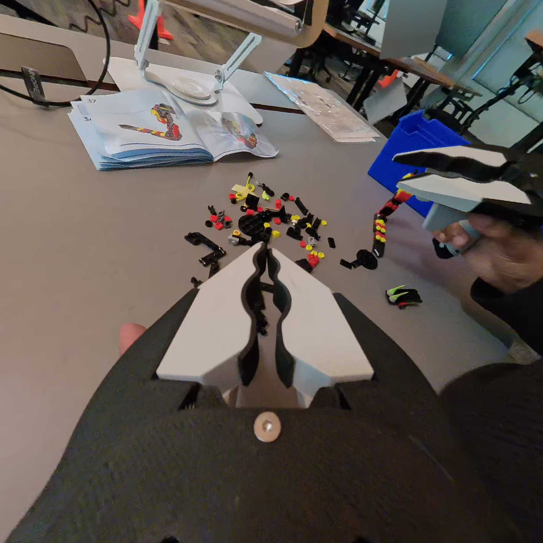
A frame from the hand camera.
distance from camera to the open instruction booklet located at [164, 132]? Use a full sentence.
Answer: The picture puts the open instruction booklet located at [164, 132] at a depth of 0.278 m.
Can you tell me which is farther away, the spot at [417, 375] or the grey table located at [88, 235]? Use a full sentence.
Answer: Checking the spot at [417, 375] against the grey table located at [88, 235], the farther from the camera turns out to be the grey table located at [88, 235].
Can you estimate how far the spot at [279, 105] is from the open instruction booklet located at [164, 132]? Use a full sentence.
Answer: The straight-line distance between the open instruction booklet located at [164, 132] and the spot at [279, 105] is 0.346 m.
